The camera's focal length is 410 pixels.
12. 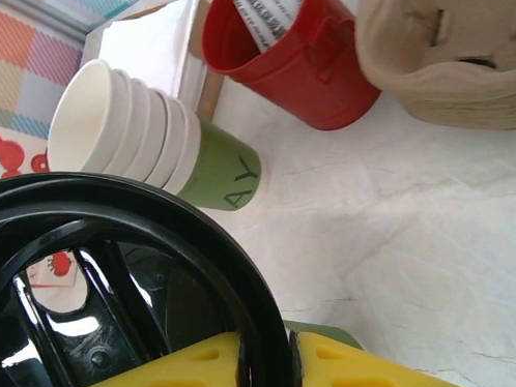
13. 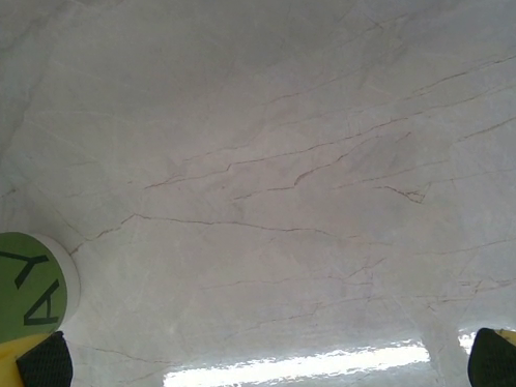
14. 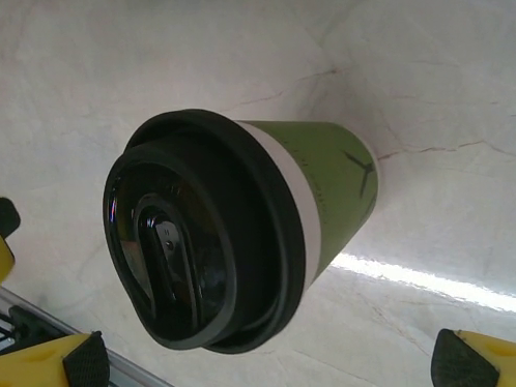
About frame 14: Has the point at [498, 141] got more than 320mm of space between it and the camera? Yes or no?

No

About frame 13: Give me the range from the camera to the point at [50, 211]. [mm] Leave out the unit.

238

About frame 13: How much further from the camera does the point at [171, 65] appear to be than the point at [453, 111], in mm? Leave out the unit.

34

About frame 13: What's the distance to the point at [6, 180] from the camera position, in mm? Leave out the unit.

245

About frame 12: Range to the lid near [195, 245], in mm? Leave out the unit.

85

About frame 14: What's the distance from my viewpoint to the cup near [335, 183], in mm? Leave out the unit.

151

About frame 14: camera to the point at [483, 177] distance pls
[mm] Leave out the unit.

189

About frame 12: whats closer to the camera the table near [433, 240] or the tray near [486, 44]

tray

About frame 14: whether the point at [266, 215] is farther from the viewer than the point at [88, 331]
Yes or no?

No

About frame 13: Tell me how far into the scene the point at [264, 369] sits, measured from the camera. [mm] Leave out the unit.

209

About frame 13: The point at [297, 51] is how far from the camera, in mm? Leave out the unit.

191

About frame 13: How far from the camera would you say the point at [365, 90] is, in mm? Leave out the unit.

184

